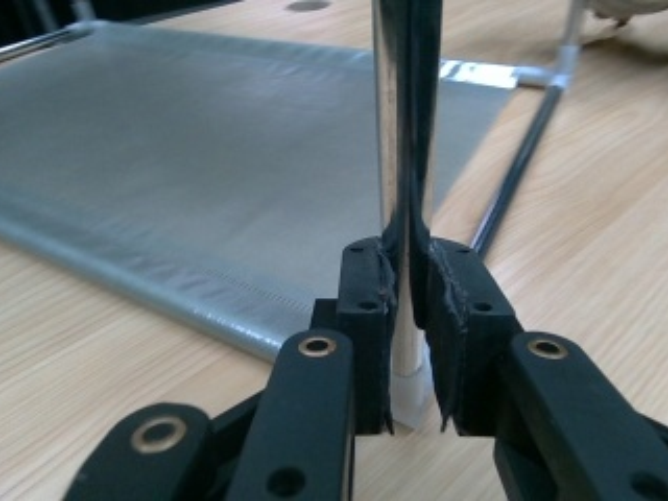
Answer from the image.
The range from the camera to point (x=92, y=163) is 10.8 in.
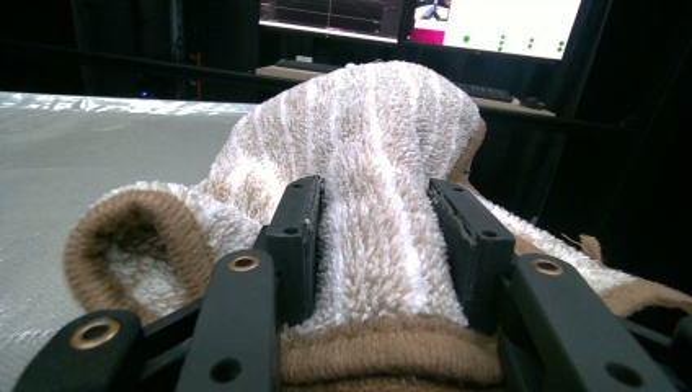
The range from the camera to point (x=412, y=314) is 2.9 in.
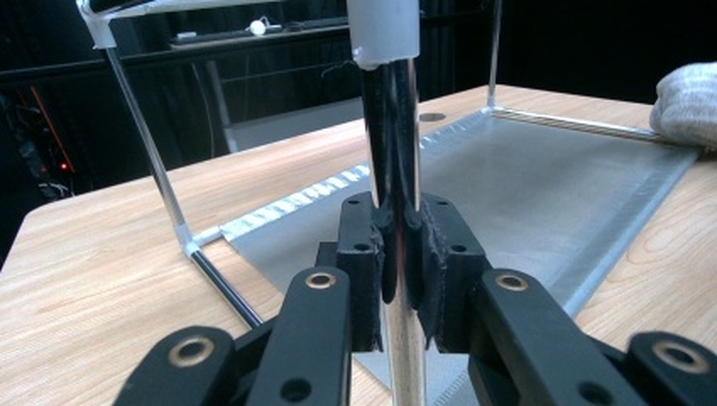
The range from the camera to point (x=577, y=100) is 23.9 in.
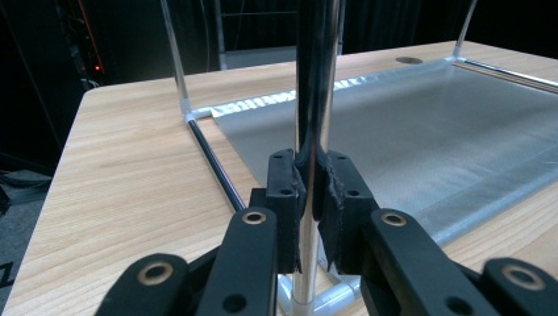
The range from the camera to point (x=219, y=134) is 12.0 in.
